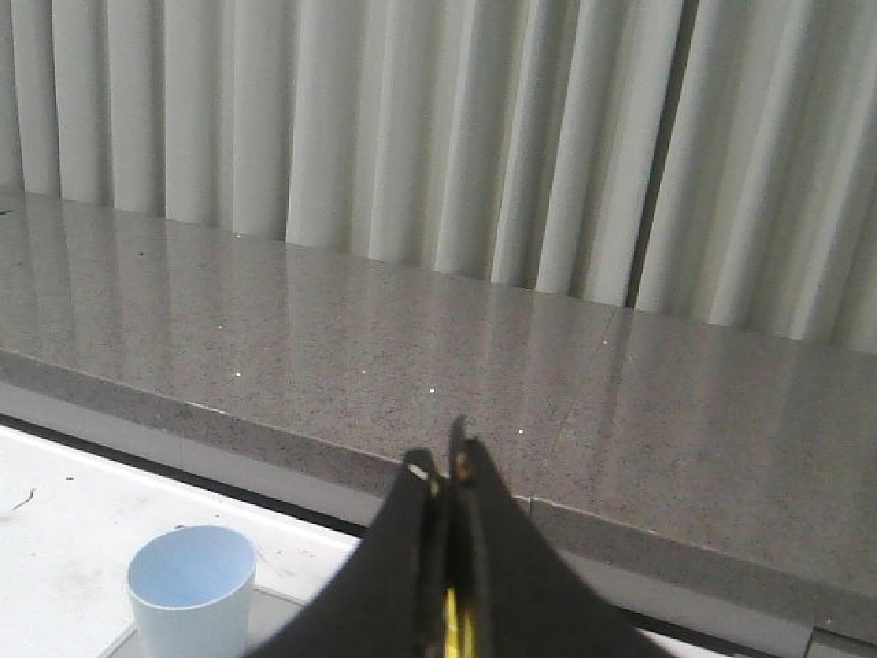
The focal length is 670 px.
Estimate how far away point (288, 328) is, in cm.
88.7
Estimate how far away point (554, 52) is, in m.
1.099
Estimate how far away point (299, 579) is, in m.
0.588
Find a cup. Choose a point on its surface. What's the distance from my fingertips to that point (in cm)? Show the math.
Where the fingertips would meet: pixel (451, 498), depth ~ 11.7 cm
Cup: pixel (189, 576), depth ~ 43.9 cm
Forward = object depth - fingertip depth = 43.9 - 11.7 = 32.2 cm
Right of the fingertips ~ -16.1 cm
Down from the fingertips ~ 13.8 cm
Distance = sqrt(forward**2 + right**2 + down**2) = sqrt(32.2**2 + (-16.1)**2 + 13.8**2) = 38.6 cm
